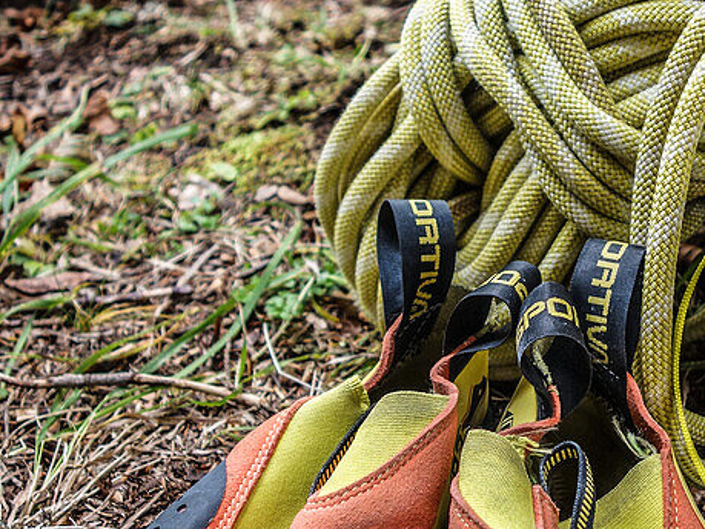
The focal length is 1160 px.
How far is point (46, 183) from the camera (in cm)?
58.7
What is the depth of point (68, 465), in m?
0.434
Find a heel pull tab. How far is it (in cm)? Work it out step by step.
Location: (413, 268)
Edge pixels: (404, 357), (420, 200)
Span in pixels = √((420 − 404)² + (357 − 200)²) = 158 px
Actual span ≈ 5.4 cm
Distance from the camera = focal length × actual span / span in pixels = 1160 × 5.4 / 158 = 39.6 cm
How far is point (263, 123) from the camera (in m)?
0.604
